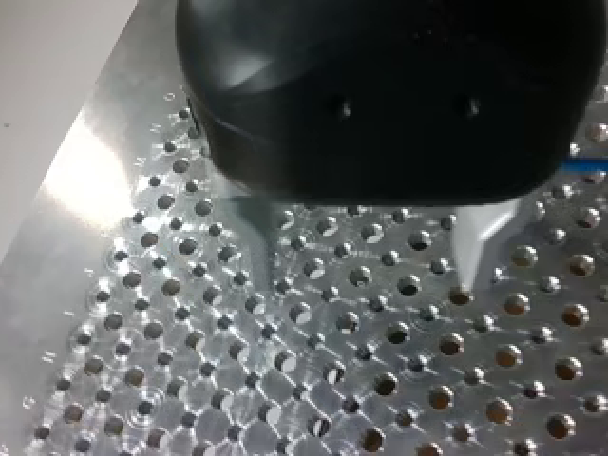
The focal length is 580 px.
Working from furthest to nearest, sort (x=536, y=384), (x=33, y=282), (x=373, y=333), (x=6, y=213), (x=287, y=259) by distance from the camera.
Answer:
(x=6, y=213), (x=33, y=282), (x=287, y=259), (x=373, y=333), (x=536, y=384)

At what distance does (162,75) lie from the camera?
313 mm

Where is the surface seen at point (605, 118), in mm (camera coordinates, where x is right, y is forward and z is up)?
(125, 237, 45)

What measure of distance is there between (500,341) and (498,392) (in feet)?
0.061

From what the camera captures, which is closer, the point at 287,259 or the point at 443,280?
the point at 443,280

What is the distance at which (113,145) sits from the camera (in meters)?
0.298

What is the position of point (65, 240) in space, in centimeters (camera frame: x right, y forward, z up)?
(-11.2, 27.8, -0.6)

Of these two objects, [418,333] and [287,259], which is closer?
[418,333]

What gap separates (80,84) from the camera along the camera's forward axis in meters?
1.282

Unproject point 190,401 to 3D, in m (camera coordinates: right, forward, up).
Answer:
(-0.045, 0.228, -0.069)

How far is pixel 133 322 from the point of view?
0.821 ft

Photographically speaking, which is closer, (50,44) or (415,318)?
(415,318)

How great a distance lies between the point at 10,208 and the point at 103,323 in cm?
101.3

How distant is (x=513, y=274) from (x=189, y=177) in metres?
0.153

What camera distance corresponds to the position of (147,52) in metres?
0.323

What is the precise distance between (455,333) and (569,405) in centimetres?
4.5

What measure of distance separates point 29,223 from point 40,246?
0.054 ft

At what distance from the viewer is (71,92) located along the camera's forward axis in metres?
1.271

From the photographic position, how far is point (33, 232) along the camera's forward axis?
0.285 m

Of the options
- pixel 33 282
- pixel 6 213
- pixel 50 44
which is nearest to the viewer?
pixel 33 282

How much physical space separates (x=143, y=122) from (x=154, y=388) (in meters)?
0.137

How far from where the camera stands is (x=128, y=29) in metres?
0.334

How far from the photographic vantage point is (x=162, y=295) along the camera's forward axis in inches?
9.96
